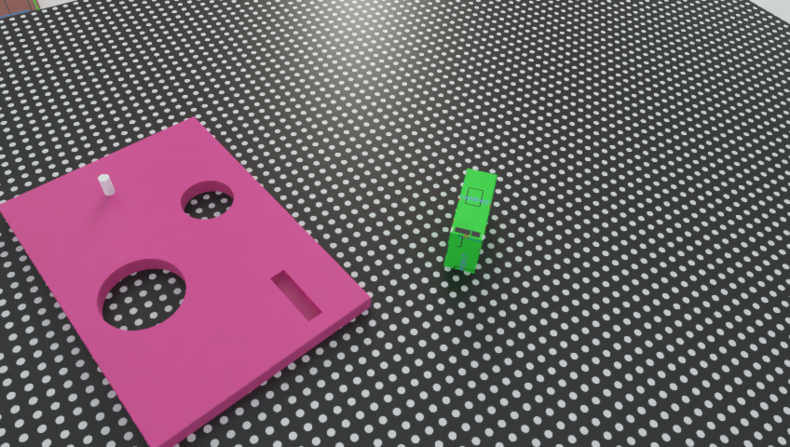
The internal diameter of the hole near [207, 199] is 1.4 inches.
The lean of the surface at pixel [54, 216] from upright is 90 degrees.
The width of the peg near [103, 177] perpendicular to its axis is 0.3 inches.
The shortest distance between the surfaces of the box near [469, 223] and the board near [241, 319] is 2.3 inches.
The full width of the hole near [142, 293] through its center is 2.0 inches.
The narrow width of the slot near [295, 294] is 0.4 inches.
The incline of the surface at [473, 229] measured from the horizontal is 0 degrees.
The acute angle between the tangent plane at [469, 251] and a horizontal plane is 90 degrees.
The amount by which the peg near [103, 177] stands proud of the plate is 0.6 inches.
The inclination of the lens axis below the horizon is 50 degrees.
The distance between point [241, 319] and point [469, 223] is 5.9 inches.
